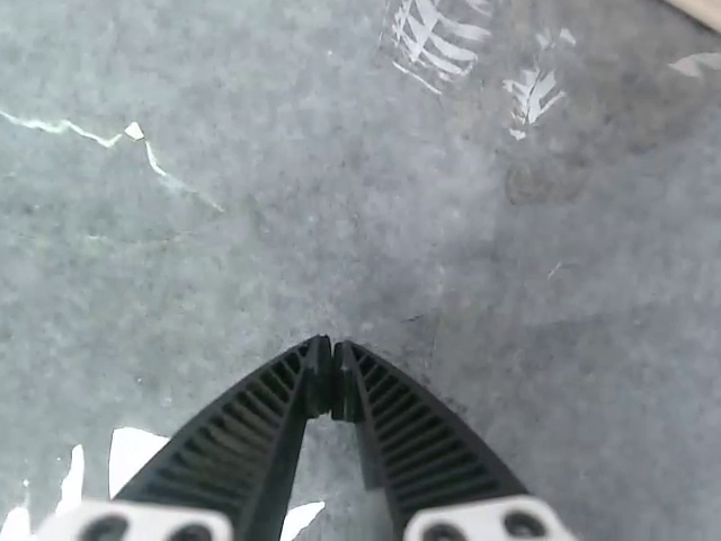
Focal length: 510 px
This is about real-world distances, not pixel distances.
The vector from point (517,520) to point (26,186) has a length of 149 mm.
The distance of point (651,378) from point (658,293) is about 22 mm.
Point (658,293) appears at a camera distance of 135 mm.
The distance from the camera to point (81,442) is 137 mm.
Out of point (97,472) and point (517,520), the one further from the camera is point (97,472).
